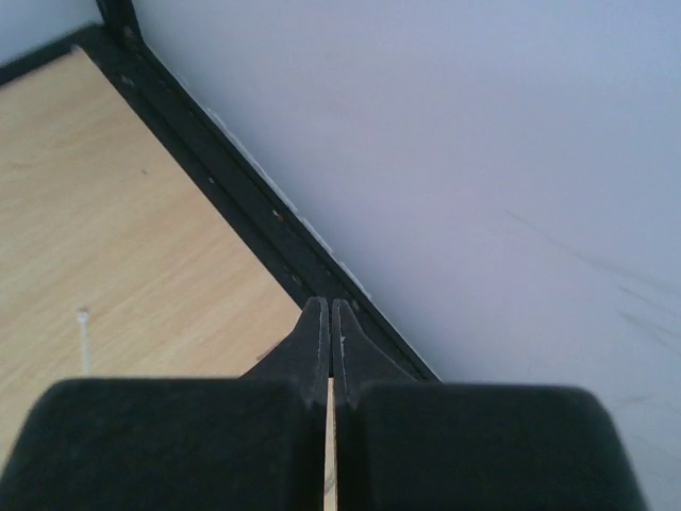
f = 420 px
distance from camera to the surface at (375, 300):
47.4 centimeters
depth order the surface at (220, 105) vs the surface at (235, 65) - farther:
The surface at (220, 105)
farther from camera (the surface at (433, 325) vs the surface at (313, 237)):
The surface at (313, 237)
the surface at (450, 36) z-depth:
18.3 centimeters
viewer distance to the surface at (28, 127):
41.6 centimeters
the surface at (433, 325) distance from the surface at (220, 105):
32.1 centimeters
